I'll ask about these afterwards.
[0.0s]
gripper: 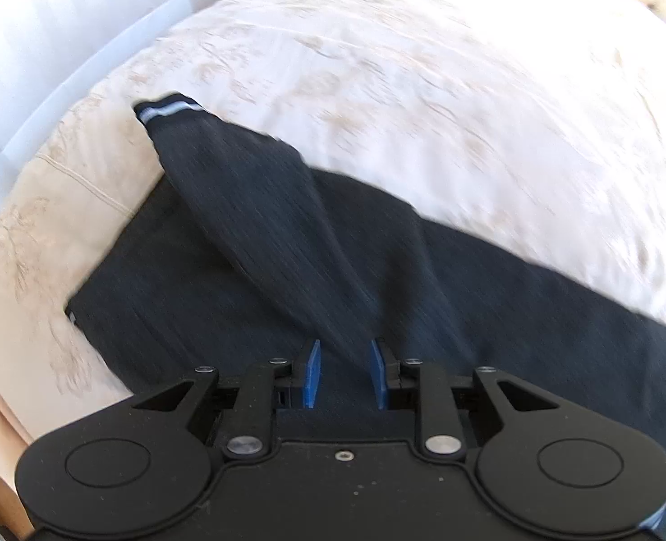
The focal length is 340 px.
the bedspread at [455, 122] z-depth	315 millimeters
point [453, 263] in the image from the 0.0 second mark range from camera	248 millimeters
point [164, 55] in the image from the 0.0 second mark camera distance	390 millimeters
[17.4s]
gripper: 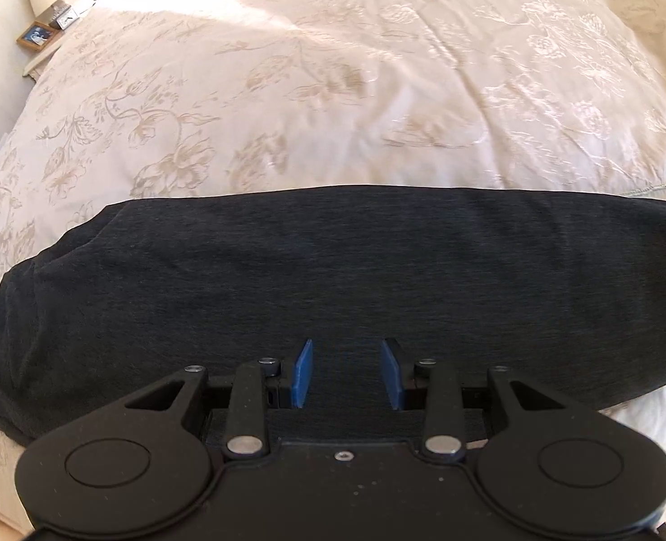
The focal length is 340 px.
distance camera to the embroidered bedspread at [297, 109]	263 millimeters
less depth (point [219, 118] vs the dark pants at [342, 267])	the dark pants at [342, 267]
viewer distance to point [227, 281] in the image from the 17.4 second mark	211 millimeters
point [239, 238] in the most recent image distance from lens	218 millimeters
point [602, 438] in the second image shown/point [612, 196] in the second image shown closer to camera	point [602, 438] in the second image shown
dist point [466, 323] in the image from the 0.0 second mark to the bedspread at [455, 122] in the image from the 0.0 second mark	217 millimeters
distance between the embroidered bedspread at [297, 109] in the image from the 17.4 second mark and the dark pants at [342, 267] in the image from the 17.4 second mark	151 millimeters
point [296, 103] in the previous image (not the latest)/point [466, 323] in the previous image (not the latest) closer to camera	point [466, 323] in the previous image (not the latest)
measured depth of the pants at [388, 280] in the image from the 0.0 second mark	232 millimeters
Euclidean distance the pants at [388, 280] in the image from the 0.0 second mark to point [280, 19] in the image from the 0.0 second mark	456 millimeters
